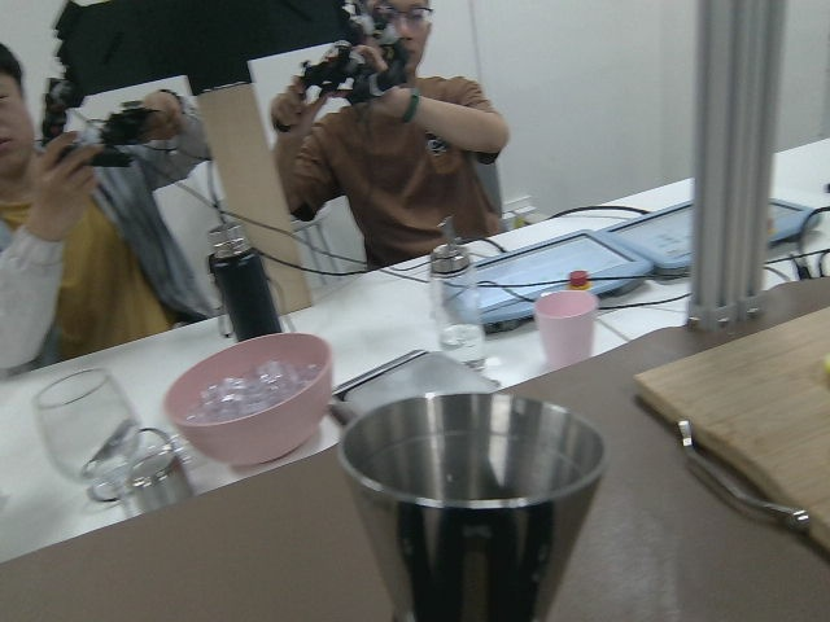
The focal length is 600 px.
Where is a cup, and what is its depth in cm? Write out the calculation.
Position in the image: (563, 314)
Edges: (538, 330), (593, 330)
Apparent size = 593 - 538 = 55 px
Real size ≈ 6.4 cm
Depth = focal length * real size / apparent size = 600 * 6.4 / 55 = 69.8 cm
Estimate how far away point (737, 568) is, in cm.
34.7
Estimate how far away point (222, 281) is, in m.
0.83
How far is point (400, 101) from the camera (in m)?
1.18
